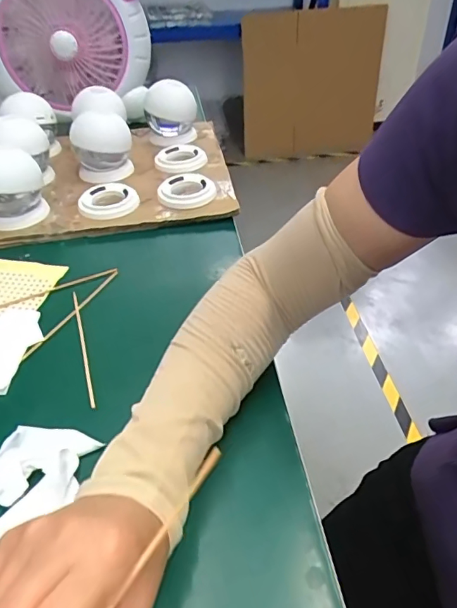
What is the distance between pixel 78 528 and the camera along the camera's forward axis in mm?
203

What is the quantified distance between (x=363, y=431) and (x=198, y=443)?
1290mm

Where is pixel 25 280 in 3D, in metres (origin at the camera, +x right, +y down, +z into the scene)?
(-0.211, -0.025, 0.504)

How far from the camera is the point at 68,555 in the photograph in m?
0.192

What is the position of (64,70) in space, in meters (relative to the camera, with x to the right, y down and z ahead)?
(-0.276, -0.395, 0.820)

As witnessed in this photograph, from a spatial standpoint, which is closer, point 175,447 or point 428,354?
point 175,447

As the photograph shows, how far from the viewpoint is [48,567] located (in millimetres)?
189

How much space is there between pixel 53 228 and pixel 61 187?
0.098 m

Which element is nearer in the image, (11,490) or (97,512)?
(97,512)

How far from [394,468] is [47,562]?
0.427 m

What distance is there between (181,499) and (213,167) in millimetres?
512

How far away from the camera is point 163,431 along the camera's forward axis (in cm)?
28.7

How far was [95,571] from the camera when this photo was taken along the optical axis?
0.189 m

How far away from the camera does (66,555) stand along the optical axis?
19.2cm

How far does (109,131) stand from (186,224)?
199 millimetres

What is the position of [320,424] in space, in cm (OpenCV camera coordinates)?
(27.8, 36.4, 146.3)

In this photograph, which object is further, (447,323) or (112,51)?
(447,323)

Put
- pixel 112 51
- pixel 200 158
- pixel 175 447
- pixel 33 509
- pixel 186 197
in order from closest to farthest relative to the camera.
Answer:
pixel 175 447
pixel 33 509
pixel 186 197
pixel 200 158
pixel 112 51

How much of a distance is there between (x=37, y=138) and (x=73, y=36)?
202 mm

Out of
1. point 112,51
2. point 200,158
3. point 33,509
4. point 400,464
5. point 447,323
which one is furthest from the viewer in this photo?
point 447,323

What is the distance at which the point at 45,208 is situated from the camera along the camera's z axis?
0.590 m

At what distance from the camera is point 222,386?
318mm

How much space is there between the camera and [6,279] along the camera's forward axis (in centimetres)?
50.9
